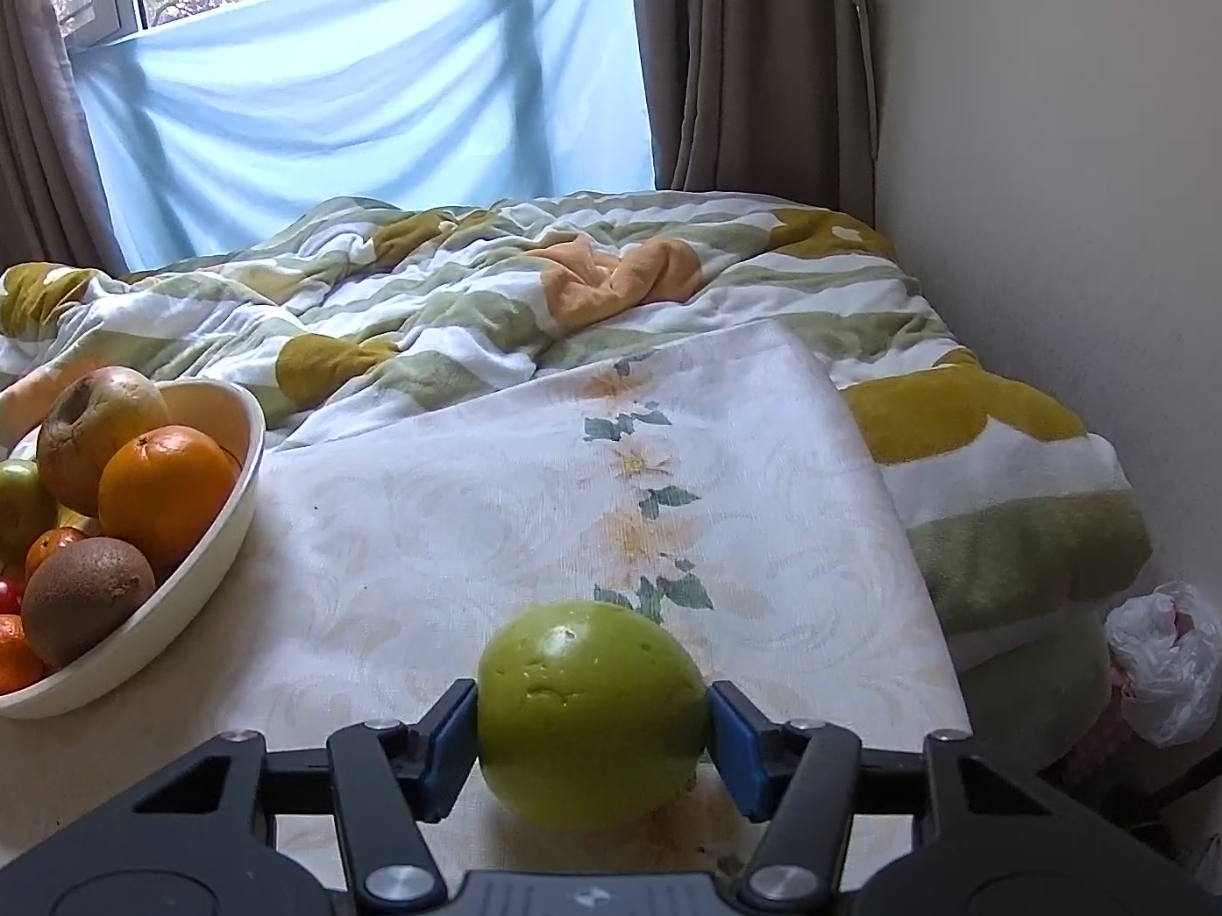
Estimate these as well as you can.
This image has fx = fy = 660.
**Question:** Which direction, right or left, gets the bowl seen at x=227, y=413 over to the green apple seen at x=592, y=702?
**Answer:** right

**Question:** In image coordinates, must the green apple move up or down to reach the bowl seen at x=227, y=413?
**Answer:** up

**Question:** Is the green apple narrow enough relative to a 8 cm gripper opening? (yes/no)
**Answer:** yes

**Question:** Is the bowl seen at x=227, y=413 farther from or closer to the camera than the green apple? State which.
**Answer:** farther

